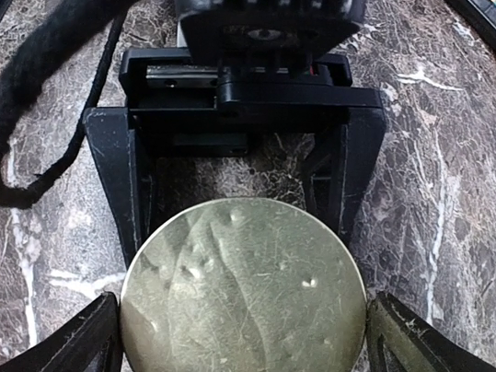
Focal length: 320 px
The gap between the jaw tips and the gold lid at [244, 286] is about 0.010 m.
